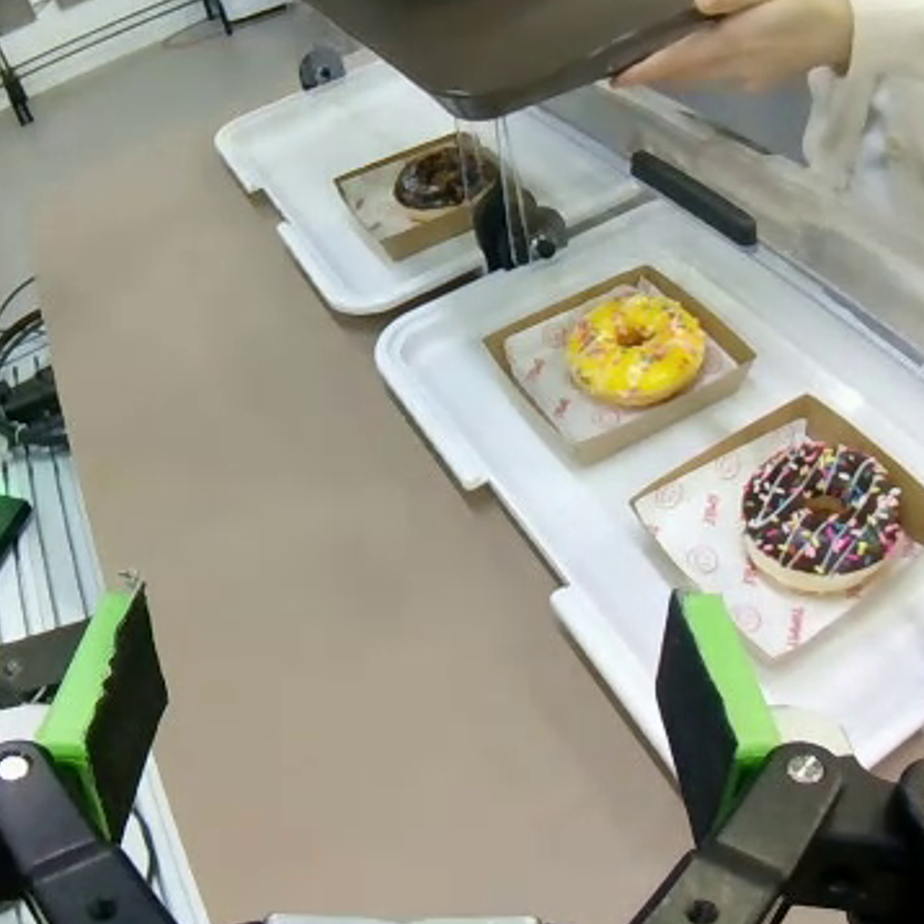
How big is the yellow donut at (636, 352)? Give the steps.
Actual size ≈ 9.6 cm
Opposite edges: (566, 352), (705, 352)
Size in pixels = 705 − 566 = 139 px
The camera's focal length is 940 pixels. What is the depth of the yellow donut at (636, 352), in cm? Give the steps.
Distance = focal length × actual size / size in pixels = 940 × 9.6 / 139 = 64.9 cm
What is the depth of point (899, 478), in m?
0.467
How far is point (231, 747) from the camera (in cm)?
49.7
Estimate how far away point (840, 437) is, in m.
0.505
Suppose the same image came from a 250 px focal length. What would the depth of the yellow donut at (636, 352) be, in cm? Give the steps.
Distance = focal length × actual size / size in pixels = 250 × 9.6 / 139 = 17.3 cm
